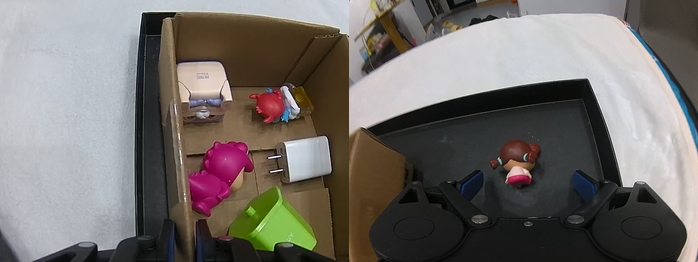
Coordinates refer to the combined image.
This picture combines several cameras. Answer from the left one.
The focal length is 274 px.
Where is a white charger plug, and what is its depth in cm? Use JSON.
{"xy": [303, 159], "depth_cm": 23.1}
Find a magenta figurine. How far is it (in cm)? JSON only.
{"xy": [219, 173], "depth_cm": 20.8}
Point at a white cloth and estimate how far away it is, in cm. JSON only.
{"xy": [43, 63], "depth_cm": 27.5}
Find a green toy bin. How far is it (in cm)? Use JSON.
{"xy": [272, 222], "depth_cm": 17.8}
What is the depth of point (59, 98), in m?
0.263
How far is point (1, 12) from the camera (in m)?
0.300
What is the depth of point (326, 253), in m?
0.226
